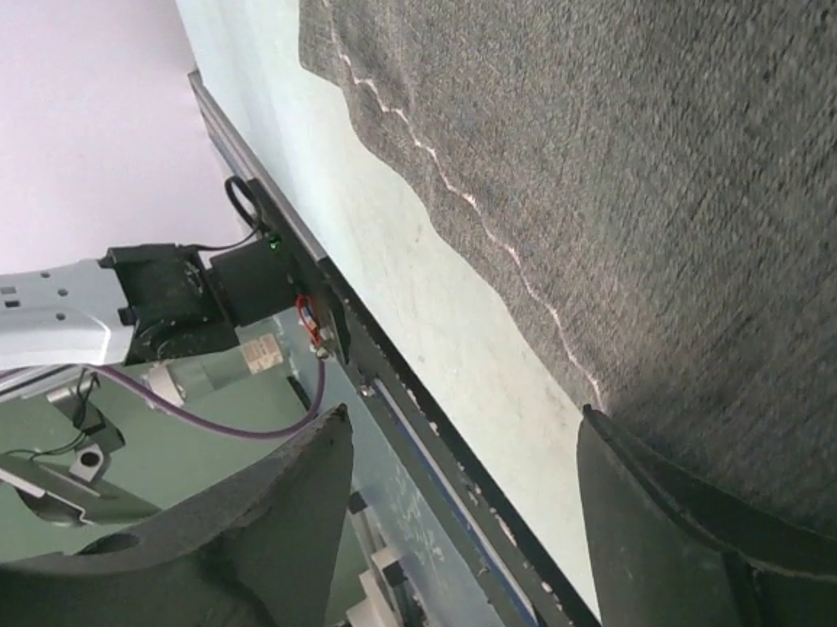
The cloth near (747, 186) sits 8.0 cm from the gripper's fingertips.
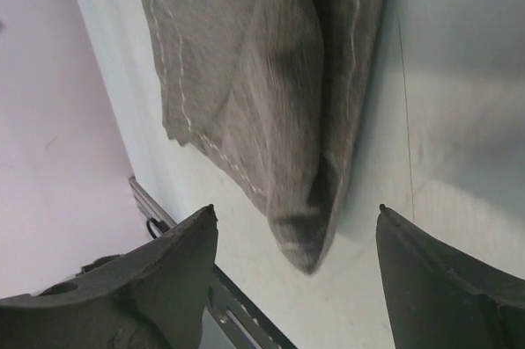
The cloth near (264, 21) sits 7.8 cm from the gripper's fingertips.
